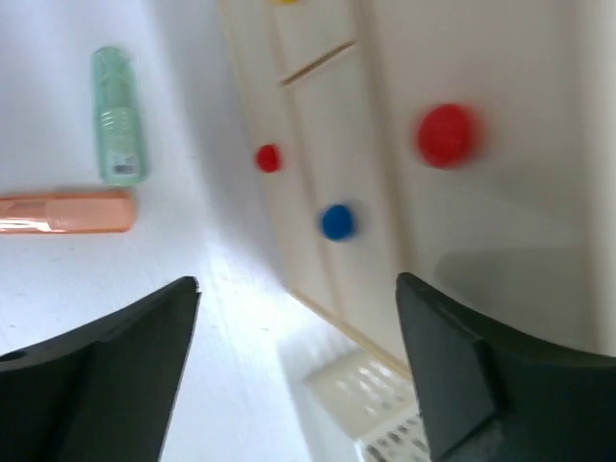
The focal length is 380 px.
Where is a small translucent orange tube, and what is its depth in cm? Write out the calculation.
Position in the image: (106, 211)
Opposite edges: (66, 194), (67, 233)
Size in the image = √((67 − 66)² + (233 − 194)²) = 39 px
True size ≈ 2.4 cm
Depth = focal length × true size ÷ size in the image = 380 × 2.4 ÷ 39 = 23.4 cm
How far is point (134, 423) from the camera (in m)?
0.097
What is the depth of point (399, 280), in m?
0.144
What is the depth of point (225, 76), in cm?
27.2
